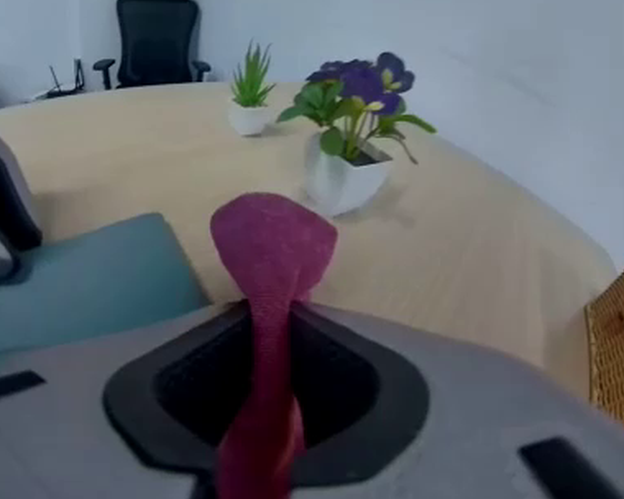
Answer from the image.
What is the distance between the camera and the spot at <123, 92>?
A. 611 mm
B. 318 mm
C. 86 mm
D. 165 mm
B.

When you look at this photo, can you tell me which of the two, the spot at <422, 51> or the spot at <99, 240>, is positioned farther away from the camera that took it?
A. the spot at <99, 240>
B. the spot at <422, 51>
B.

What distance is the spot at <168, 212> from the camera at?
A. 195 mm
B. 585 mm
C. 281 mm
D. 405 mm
A.

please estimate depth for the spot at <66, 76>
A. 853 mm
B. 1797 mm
A.

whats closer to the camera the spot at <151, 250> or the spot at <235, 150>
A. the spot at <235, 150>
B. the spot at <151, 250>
B.

